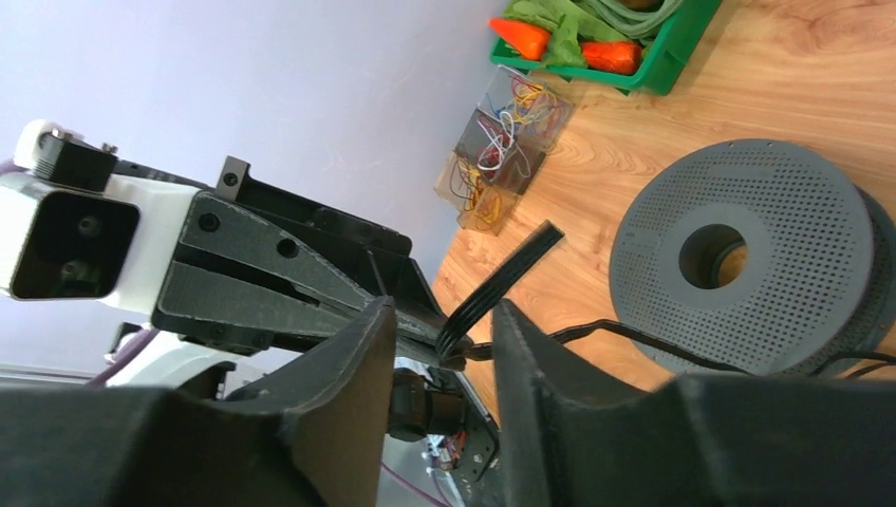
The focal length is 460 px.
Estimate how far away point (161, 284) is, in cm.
18.7
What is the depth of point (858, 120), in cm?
36.0
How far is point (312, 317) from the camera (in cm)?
17.6
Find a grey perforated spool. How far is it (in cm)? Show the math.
Location: (754, 192)
Edges: (727, 362), (797, 146)
Span in the image = √((797 - 727)² + (362 - 146)²) = 227 px
Real span ≈ 16.8 cm
Distance from the camera = focal length · real span / span in the image = 460 · 16.8 / 227 = 34.0 cm
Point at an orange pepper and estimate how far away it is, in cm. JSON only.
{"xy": [527, 37], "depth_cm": 67.0}
